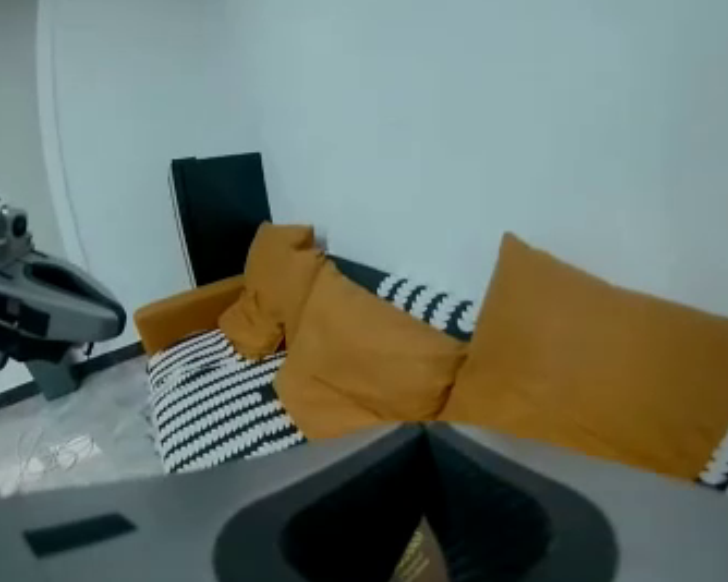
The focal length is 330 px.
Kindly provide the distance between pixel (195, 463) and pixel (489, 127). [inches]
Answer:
36.9 in
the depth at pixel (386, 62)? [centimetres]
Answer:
63.0 cm
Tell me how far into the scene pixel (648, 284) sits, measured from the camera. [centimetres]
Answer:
35.2 cm
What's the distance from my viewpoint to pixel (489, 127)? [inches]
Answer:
19.4 in
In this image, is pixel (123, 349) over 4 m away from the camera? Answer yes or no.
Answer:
No
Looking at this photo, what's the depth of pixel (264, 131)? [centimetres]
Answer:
131.1 cm
